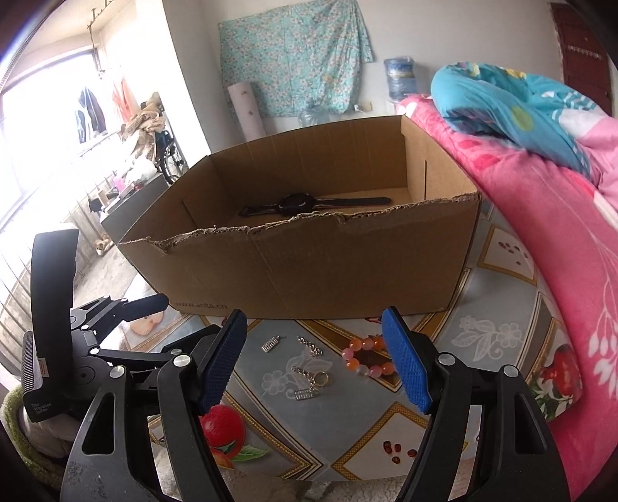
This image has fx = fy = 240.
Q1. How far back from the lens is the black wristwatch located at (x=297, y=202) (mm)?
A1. 325 mm

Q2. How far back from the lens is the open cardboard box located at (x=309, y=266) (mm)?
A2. 151 mm

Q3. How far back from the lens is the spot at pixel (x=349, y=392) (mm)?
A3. 150 mm

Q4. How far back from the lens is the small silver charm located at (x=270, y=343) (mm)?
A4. 194 mm

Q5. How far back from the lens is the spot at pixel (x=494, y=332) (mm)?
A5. 138 mm

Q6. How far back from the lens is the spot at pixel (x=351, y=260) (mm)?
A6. 143 mm

